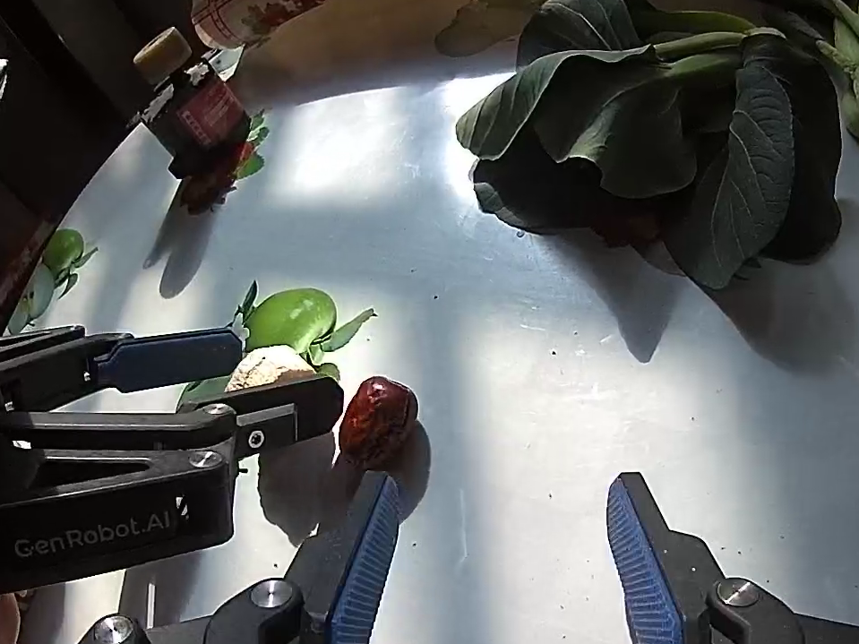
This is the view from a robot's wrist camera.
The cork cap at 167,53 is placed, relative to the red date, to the left in this shot.
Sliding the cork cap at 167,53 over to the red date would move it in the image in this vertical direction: down.
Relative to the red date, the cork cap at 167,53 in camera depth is farther.
